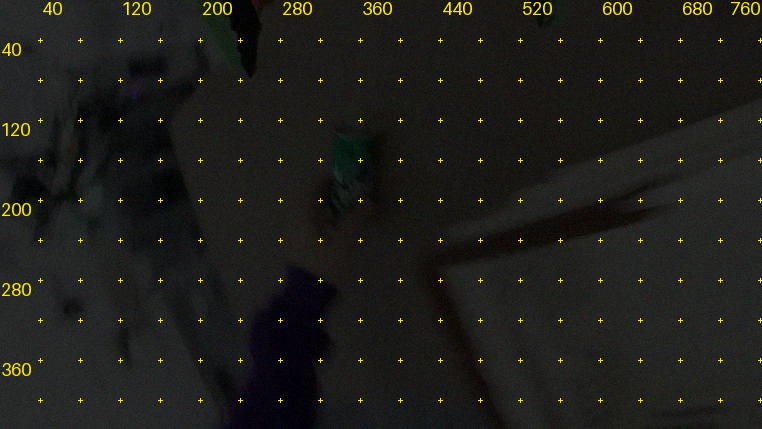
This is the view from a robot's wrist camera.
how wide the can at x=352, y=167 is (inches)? 1.9
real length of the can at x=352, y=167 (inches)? 3.6
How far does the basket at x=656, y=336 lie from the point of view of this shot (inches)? 16.5
